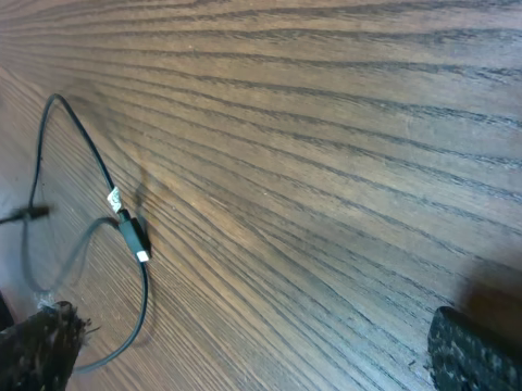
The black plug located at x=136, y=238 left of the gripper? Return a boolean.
true
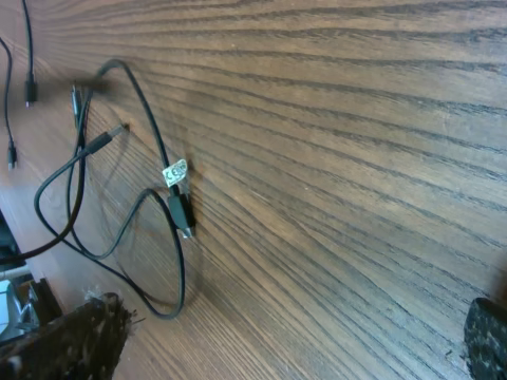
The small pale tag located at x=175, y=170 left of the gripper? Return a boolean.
true
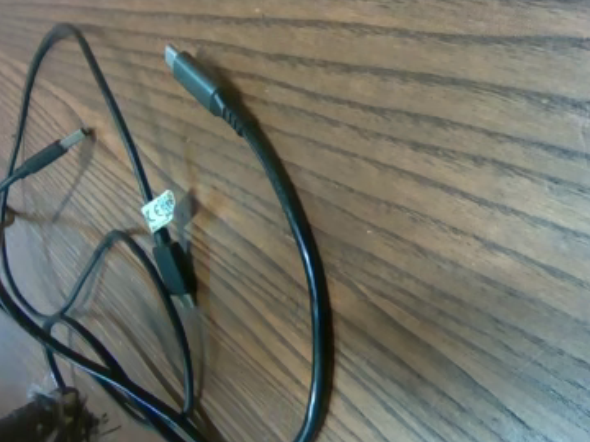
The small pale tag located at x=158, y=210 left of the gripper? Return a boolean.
true
